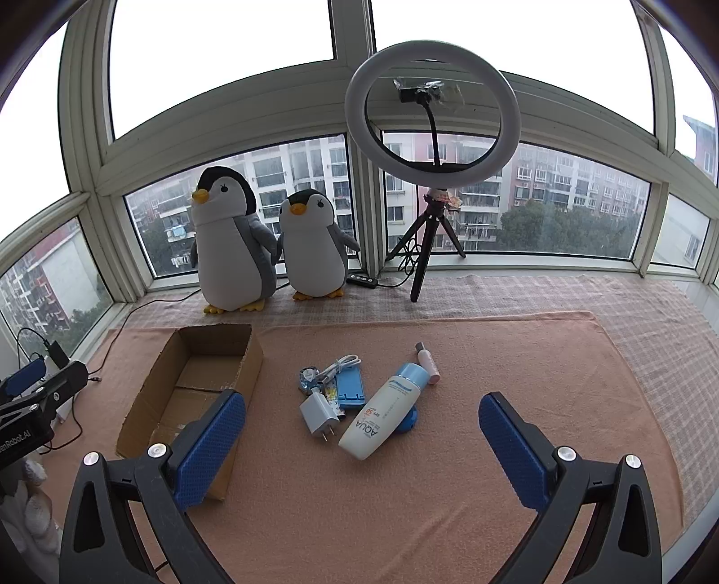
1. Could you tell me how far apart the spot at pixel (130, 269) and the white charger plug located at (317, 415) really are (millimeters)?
About 724 millimeters
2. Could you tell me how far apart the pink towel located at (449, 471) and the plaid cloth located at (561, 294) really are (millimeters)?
About 487 millimeters
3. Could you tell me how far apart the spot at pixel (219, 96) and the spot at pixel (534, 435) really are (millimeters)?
About 622 millimeters
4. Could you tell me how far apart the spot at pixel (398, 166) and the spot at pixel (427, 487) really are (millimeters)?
About 461 millimeters
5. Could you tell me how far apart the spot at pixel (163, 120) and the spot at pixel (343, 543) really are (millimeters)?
About 774 millimeters
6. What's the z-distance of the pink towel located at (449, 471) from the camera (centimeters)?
About 27.2 centimeters
